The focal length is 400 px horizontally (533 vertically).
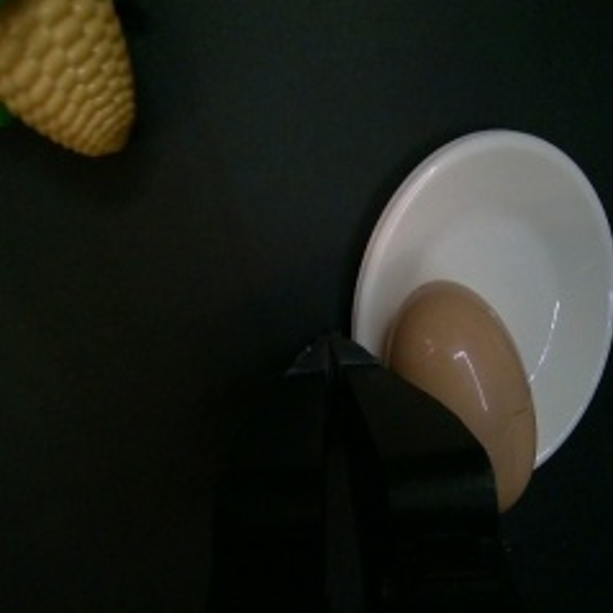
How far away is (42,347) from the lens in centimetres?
12.6

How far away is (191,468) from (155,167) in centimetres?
7.5

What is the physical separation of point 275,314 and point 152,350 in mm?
41

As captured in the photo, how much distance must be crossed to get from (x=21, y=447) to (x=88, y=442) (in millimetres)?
20

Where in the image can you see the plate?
(509, 237)

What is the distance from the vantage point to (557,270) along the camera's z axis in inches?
5.65

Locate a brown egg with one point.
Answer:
(470, 391)

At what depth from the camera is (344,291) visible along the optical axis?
5.36 inches

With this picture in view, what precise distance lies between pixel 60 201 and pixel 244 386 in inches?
2.77

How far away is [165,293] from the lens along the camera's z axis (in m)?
0.129

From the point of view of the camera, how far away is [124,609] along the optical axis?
5.62 inches

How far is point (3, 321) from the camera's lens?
0.123 metres

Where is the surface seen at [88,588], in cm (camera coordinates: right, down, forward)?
(-7.6, 7.3, 13.9)

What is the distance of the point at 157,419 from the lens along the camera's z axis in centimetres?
13.4

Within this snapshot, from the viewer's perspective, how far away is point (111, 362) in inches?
5.10

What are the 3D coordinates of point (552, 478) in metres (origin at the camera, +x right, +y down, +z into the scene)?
(0.100, 0.052, 0.161)
